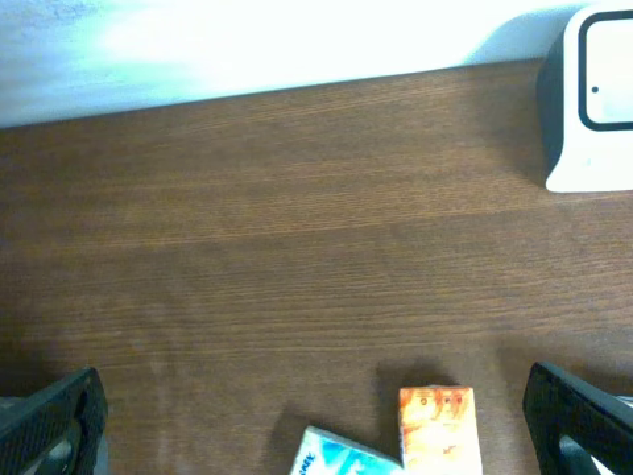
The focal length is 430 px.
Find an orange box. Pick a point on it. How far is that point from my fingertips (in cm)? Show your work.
Where the fingertips would meet: pixel (314, 390), depth ≈ 9.5 cm
Orange box: pixel (441, 447), depth ≈ 29.9 cm
Forward = object depth - fingertip depth = 29.9 - 9.5 = 20.4 cm
Right of the fingertips ≈ 8.7 cm
Down from the fingertips ≈ 11.3 cm
Straight-line distance = √(forward² + right² + down²) = √(20.4² + 8.7² + 11.3²) = 24.9 cm
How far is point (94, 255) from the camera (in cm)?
40.3
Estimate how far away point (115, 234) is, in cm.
40.6
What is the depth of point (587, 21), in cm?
31.1
